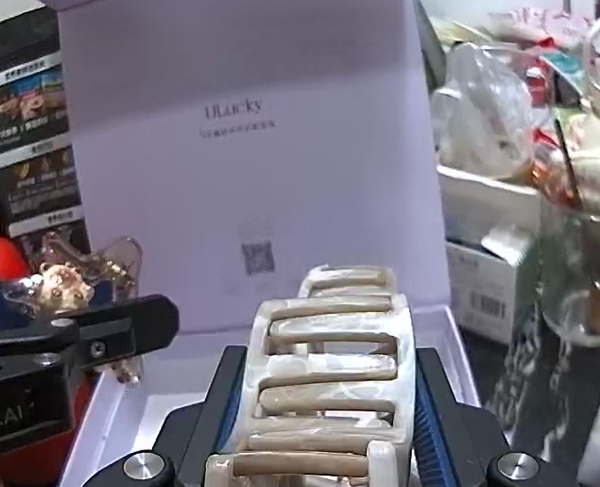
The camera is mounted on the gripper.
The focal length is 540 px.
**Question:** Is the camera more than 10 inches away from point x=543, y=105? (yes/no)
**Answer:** yes

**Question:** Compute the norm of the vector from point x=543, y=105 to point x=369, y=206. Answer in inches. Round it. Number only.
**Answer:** 16

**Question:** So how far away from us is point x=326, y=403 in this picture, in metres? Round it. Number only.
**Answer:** 0.10

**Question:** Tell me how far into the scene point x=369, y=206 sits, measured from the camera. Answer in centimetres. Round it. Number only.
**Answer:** 31

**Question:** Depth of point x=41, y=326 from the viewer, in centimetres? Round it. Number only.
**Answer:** 14

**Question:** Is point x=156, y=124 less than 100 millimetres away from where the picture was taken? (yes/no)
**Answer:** no

